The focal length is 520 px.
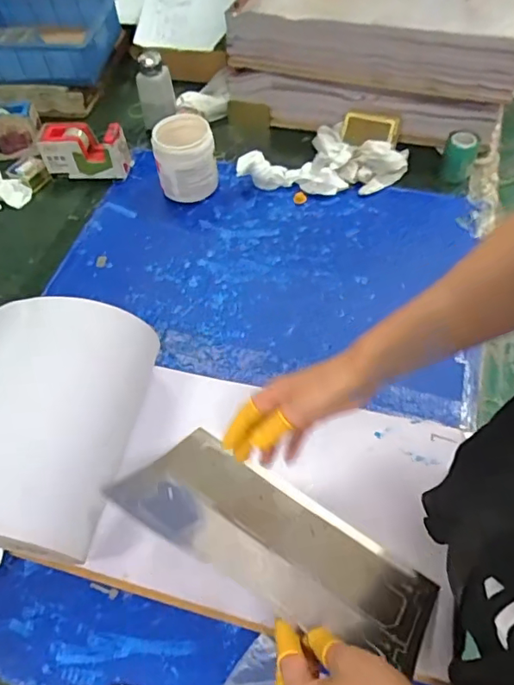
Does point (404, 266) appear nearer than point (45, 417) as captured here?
No

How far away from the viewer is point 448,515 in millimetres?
434

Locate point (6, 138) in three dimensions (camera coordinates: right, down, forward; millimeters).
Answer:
(-443, -360, 903)

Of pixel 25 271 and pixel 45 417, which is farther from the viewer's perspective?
pixel 25 271

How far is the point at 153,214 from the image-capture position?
2.806 ft

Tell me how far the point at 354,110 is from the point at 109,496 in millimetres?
771

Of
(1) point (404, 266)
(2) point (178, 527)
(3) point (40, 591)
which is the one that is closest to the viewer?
(2) point (178, 527)

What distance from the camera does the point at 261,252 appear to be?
0.807m

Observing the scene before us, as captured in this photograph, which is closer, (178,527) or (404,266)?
(178,527)

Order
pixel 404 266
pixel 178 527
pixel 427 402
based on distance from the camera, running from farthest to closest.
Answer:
pixel 404 266
pixel 427 402
pixel 178 527

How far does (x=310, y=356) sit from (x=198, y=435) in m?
0.189

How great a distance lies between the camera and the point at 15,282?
792 millimetres

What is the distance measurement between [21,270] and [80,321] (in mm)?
330

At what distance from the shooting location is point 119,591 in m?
0.536

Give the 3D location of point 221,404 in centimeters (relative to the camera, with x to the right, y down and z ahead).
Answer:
(-4.5, 7.6, 63.8)

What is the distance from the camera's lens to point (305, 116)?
961 mm

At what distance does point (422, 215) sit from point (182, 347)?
0.435 meters

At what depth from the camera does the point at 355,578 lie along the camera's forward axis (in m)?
0.502

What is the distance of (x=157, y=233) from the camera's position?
829mm

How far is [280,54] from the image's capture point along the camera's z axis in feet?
2.914

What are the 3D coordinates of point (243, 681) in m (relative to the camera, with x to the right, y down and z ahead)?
(-0.013, 0.321, 0.487)

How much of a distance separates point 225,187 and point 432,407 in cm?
50.5

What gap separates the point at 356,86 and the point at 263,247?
33.3 cm
